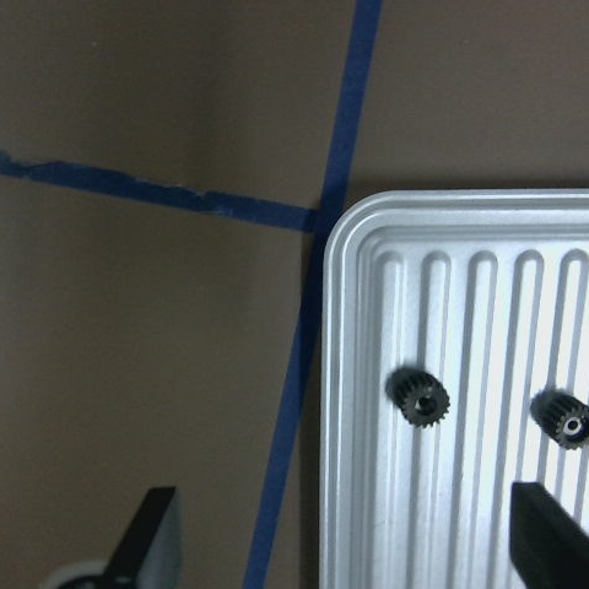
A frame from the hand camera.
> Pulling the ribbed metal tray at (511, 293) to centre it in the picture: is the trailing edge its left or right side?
right
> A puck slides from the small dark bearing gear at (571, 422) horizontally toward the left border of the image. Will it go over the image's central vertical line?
yes
